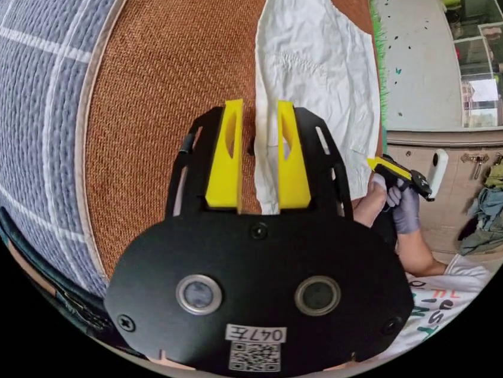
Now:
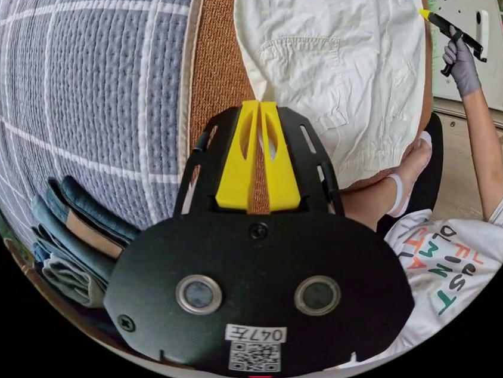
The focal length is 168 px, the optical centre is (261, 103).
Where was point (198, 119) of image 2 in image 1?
[93, 182]
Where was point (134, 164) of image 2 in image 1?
[46, 215]
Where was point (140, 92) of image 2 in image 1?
[44, 143]
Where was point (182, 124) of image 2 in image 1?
[79, 184]
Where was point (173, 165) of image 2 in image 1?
[78, 224]
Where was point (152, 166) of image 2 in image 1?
[59, 220]
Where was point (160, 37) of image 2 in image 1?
[61, 86]
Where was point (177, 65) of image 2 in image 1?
[73, 119]
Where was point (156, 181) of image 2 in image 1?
[66, 236]
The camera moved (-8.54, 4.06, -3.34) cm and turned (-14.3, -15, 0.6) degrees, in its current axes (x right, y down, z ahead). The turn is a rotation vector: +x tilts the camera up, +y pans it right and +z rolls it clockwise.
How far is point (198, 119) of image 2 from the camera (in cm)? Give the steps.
Match in image 1: (93, 182)
Lens distortion: too large to triangulate
Depth by eye ≈ 25.8 cm
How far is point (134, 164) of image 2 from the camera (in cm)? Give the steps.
Match in image 1: (46, 215)
Lens distortion: too large to triangulate
Depth by eye ≈ 23.2 cm
